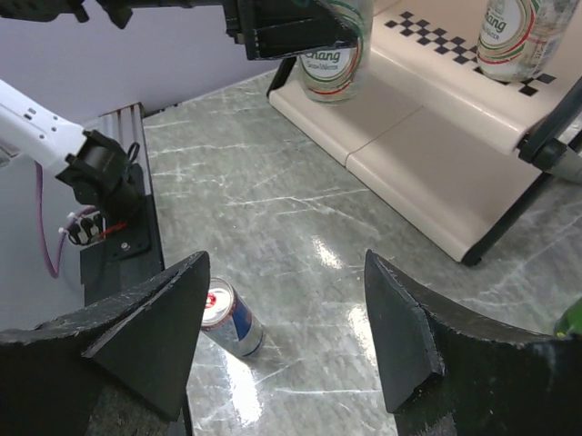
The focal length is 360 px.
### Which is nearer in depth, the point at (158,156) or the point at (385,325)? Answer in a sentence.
The point at (385,325) is closer to the camera.

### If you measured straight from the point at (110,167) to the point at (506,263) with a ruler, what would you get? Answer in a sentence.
I get 558 mm.

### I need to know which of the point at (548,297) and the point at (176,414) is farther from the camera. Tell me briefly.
Looks like the point at (548,297).

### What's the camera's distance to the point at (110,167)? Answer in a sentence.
It's 509 mm away.

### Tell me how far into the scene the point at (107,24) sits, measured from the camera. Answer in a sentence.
It's about 650 mm away.

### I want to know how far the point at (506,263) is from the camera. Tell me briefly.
465 mm, roughly.

